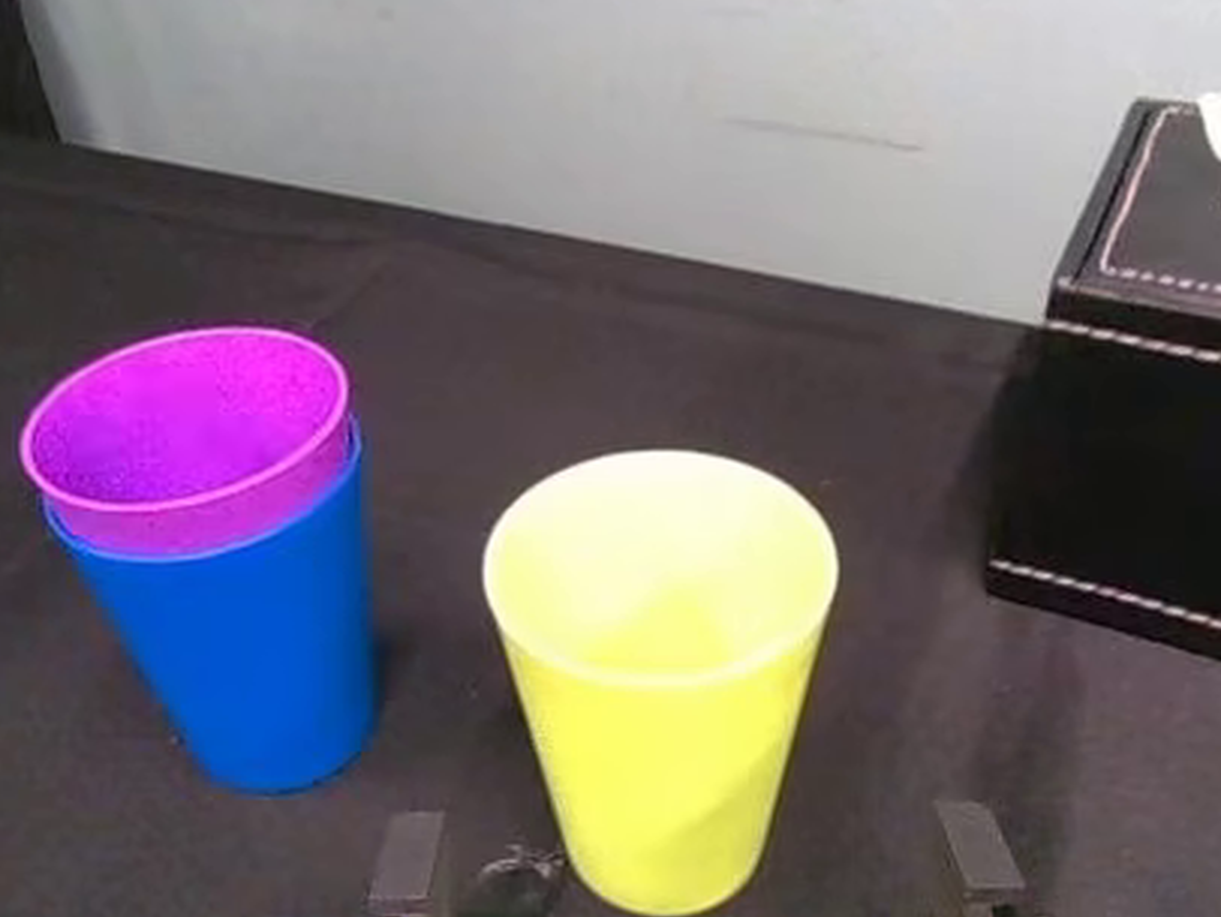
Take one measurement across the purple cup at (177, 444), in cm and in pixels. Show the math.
True size ≈ 6.2 cm
Endpoints: (33, 481), (345, 403)
Size in the image = sqrt((345 - 33)^2 + (481 - 403)^2) = 322 px
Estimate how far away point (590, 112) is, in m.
0.766
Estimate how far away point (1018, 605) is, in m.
0.320
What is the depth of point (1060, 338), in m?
0.270
